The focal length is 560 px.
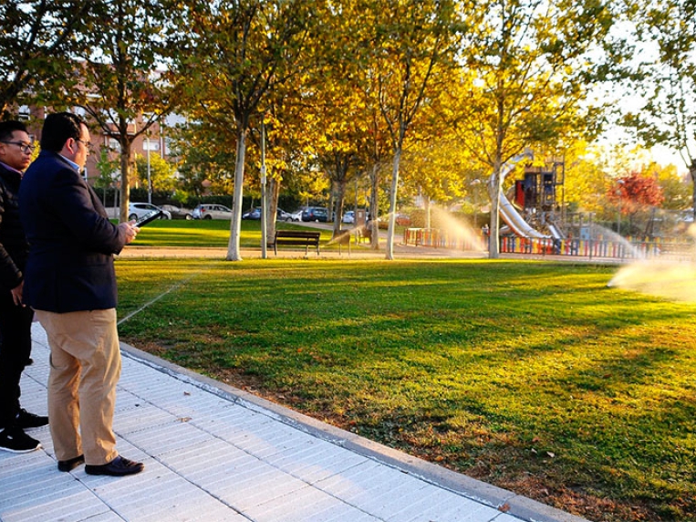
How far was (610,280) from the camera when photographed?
1448 centimetres

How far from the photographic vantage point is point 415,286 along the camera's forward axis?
40.8ft

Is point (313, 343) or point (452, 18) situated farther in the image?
point (452, 18)

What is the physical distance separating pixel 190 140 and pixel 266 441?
21352 mm

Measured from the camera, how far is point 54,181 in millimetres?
3237

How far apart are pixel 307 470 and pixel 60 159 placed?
249cm

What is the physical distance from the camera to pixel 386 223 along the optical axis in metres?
50.3

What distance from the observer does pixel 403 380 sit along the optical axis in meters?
5.55

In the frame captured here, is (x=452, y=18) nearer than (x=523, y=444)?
No

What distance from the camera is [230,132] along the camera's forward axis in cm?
2193

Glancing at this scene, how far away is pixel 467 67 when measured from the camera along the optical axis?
70.1 feet

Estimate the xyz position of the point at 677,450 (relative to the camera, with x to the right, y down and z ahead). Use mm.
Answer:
(2325, 1337, 3963)

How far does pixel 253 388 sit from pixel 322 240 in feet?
90.9

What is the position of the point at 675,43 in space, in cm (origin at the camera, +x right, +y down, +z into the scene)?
(1164, -774, 1996)

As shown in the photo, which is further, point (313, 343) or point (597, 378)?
point (313, 343)

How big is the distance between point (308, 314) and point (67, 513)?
18.9 feet

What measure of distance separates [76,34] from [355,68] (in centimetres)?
828

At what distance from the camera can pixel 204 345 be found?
7036 mm

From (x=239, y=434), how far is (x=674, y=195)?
194ft

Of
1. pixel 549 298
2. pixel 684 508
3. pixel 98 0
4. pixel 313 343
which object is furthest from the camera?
pixel 98 0

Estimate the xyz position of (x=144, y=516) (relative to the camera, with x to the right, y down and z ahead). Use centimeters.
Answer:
(-114, 143, 315)

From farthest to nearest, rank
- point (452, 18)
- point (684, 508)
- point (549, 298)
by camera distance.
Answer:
point (452, 18), point (549, 298), point (684, 508)

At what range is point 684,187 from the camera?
5480cm
